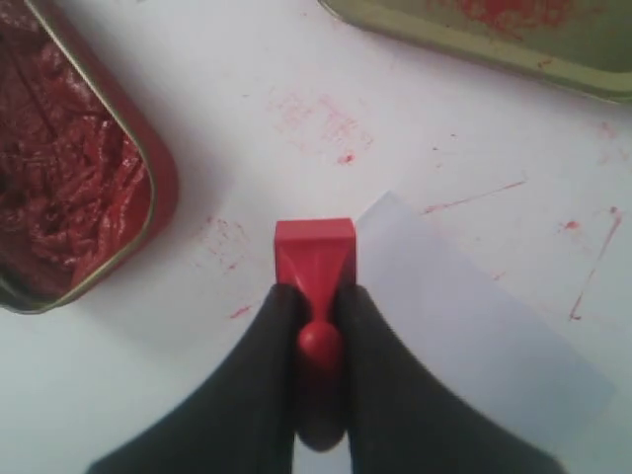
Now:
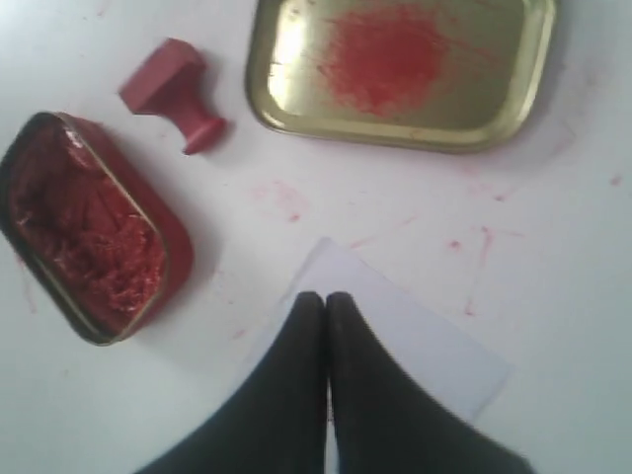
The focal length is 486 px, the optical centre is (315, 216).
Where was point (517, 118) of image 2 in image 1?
out of view
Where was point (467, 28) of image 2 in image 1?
out of view
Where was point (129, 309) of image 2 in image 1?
[68, 261]
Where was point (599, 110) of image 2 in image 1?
out of view
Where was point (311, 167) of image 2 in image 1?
[379, 87]
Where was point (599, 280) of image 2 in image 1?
out of view
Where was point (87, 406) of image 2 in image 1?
out of view
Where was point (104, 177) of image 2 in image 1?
[41, 50]
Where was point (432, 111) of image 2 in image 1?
[568, 33]
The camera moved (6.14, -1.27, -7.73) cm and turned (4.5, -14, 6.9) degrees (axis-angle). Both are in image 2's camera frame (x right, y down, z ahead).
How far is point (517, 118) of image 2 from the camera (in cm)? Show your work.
Same point in image 1: out of view, so can't triangulate
Depth by eye ~ 20.5 cm
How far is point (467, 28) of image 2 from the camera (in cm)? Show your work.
Same point in image 1: out of view, so can't triangulate
Depth by eye ~ 21.5 cm
